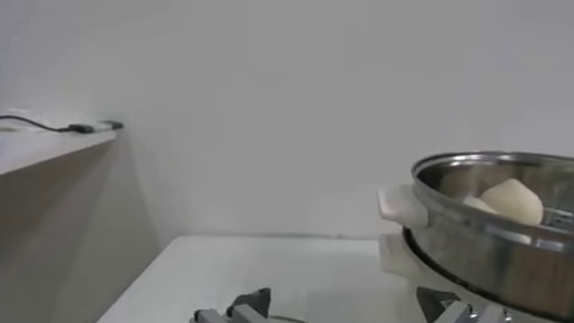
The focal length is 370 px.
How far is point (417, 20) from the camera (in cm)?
59.7
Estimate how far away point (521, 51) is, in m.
0.609
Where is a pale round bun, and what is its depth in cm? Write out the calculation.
Pixel: (512, 199)
Edges: (494, 186), (540, 221)
Size in the image = sqrt((540 - 494)**2 + (221 - 186)**2) = 58 px
True size ~ 6.6 cm
Depth = focal length * true size / size in the image = 370 * 6.6 / 58 = 42.1 cm
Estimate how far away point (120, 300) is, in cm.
53.4
